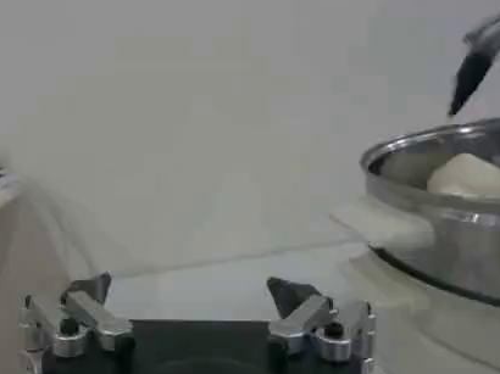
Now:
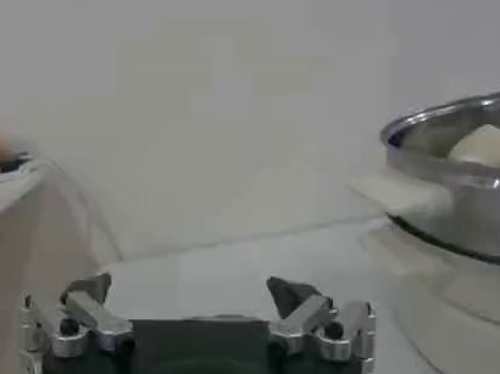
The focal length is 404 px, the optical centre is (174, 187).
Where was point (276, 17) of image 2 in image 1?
[258, 39]
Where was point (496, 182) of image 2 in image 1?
[476, 216]
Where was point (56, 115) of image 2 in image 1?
[33, 129]
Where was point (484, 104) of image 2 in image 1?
[463, 131]
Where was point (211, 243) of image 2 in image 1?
[189, 264]
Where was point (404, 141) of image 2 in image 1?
[383, 169]
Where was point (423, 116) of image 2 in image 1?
[403, 142]
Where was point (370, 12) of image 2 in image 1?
[350, 37]
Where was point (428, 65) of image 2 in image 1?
[406, 91]
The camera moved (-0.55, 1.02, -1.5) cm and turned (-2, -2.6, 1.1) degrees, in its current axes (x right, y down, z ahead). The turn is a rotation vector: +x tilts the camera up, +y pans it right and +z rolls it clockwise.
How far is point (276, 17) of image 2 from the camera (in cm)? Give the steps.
Same point in image 1: (258, 39)
Lens distortion: small
Corrected for the turn = (258, 39) rotated by (2, 2.6, -1.1) degrees = (276, 19)
Disparity in y = 19 - 17 = 2 px, too small to triangulate
Depth by eye ~ 64.9 cm
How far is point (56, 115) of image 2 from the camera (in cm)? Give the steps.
Same point in image 1: (33, 129)
Lens distortion: small
Corrected for the turn = (33, 129) rotated by (2, 2.6, -1.1) degrees = (51, 118)
Disparity in x = 51 - 56 = -5 px, too small to triangulate
Depth by eye ~ 73.6 cm
